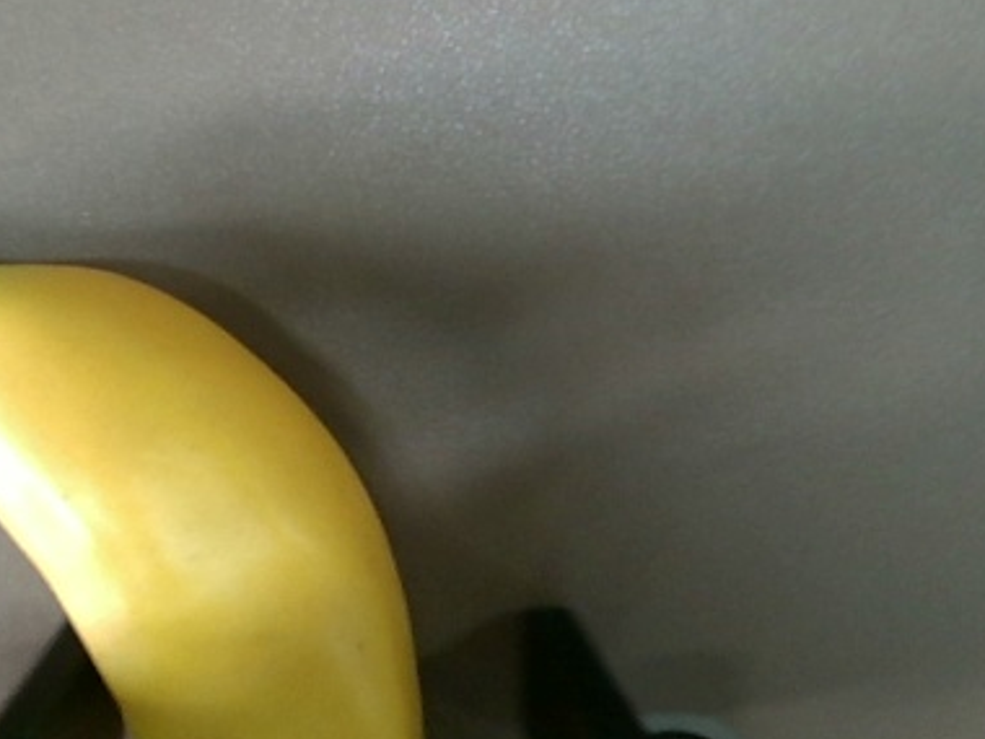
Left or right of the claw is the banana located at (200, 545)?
left
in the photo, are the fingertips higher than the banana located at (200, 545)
no
